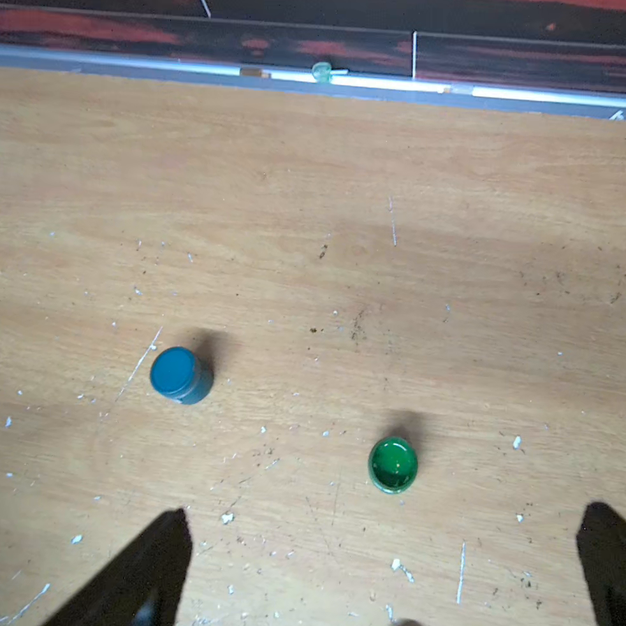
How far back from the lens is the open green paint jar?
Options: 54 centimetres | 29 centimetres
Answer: 29 centimetres
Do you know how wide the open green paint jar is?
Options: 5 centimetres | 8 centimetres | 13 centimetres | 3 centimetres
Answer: 3 centimetres
